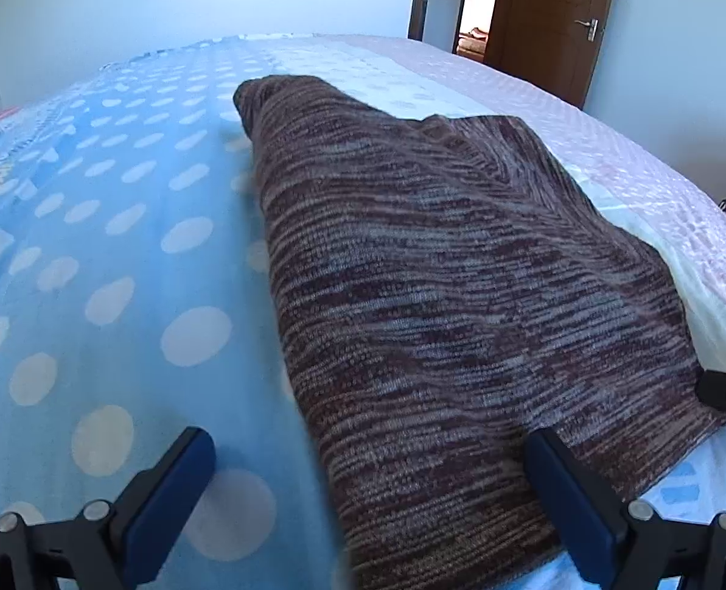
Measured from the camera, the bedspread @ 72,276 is 6.2 inches away.
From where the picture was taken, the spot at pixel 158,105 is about 14.6 inches away.
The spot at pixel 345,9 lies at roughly 65.5 inches from the camera.
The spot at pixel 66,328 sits 5.3 inches from the camera.
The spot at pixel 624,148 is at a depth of 17.4 inches.
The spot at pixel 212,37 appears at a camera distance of 59.0 inches.
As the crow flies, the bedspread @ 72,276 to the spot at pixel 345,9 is 87.2 inches.
